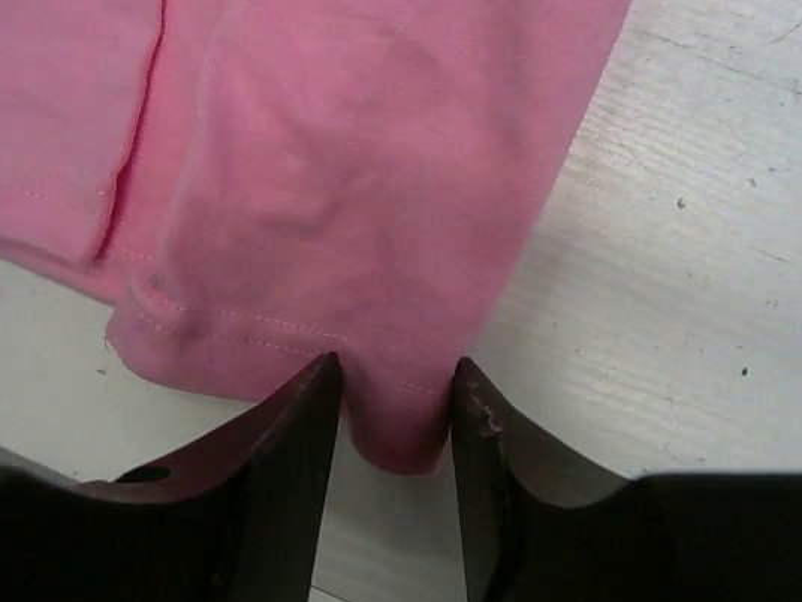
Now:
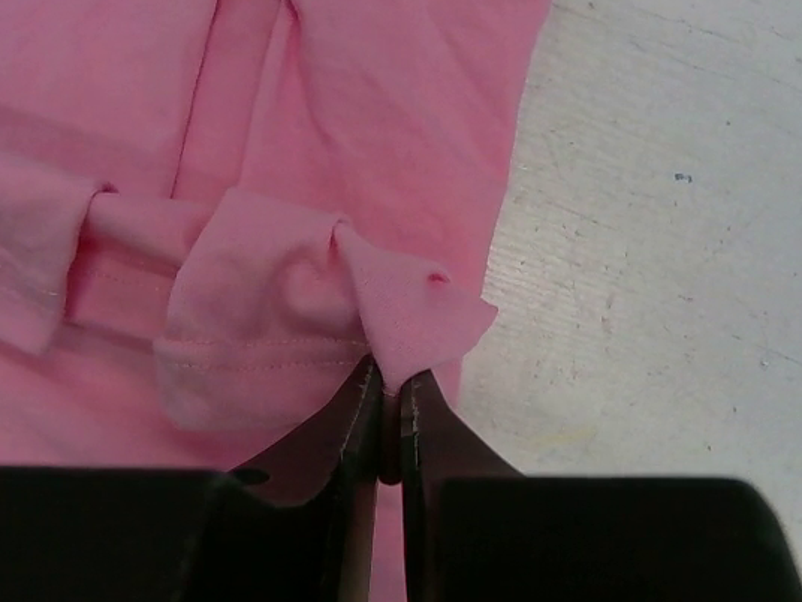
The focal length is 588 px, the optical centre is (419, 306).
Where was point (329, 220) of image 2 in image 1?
moved
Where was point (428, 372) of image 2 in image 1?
on the gripper
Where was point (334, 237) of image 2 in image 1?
moved
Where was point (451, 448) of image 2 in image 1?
on the gripper
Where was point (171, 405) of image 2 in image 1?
moved
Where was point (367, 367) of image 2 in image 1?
on the gripper
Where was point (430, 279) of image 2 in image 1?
moved
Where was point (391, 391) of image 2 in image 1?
moved
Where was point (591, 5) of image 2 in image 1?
out of view
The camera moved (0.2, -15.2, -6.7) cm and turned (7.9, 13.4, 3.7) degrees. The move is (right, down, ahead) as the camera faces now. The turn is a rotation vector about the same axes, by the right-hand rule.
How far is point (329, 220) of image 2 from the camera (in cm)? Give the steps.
Match in image 1: it moved, so can't triangulate
Estimated depth ≈ 14.8 cm
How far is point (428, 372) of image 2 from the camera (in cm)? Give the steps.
Match in image 1: it moves with the camera, so can't triangulate
Estimated depth ≈ 13.1 cm
